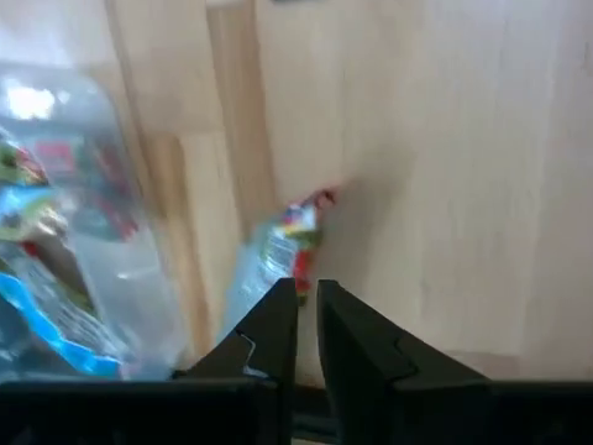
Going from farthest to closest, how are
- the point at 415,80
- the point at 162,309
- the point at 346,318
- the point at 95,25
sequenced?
the point at 162,309, the point at 95,25, the point at 415,80, the point at 346,318

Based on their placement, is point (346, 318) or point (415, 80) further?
point (415, 80)

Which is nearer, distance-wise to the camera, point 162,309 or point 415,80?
point 415,80

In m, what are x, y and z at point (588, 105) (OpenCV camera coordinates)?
(0.105, -0.042, 0.151)

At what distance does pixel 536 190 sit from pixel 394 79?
0.236 ft

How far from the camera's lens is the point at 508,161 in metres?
0.16

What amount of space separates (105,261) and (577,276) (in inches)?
8.43

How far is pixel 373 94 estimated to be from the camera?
0.17 m

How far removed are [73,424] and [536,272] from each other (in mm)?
188

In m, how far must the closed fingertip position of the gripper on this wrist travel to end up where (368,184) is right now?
0.09

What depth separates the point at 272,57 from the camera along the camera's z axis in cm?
17.0

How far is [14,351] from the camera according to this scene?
0.861 feet

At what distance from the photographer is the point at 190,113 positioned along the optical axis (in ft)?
0.62

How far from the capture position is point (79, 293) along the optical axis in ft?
0.79

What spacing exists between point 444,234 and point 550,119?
0.193ft

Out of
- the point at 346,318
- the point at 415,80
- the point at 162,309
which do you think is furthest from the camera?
the point at 162,309

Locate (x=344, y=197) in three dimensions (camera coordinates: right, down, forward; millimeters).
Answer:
(21, -12, 186)

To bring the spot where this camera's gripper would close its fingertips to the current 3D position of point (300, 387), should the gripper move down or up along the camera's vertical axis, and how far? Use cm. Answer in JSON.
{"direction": "down", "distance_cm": 7.6}

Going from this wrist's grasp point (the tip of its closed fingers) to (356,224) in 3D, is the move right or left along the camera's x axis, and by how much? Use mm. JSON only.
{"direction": "right", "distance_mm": 25}

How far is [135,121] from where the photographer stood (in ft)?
0.65

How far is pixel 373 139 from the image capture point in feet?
0.57

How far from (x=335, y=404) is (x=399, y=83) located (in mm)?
126

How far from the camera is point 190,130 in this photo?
0.629 ft

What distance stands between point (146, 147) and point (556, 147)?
18.1cm

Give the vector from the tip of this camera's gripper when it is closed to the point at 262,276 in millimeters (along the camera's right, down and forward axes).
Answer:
(-17, 3, 60)

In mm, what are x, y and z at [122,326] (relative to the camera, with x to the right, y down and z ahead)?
(-98, 59, 219)
